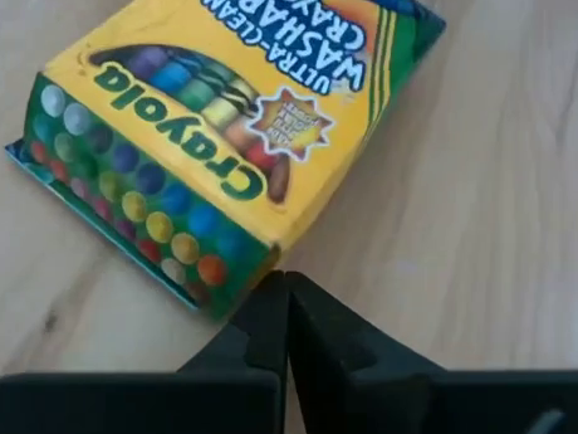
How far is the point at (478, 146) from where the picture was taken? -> approx. 15.2 cm
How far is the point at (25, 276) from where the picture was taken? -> approx. 9.9 cm
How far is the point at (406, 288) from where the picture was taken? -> approx. 12.4 cm
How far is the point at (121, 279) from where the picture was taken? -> approx. 10.5 cm
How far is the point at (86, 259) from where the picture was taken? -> approx. 10.4 cm
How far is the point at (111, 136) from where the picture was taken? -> approx. 9.5 cm
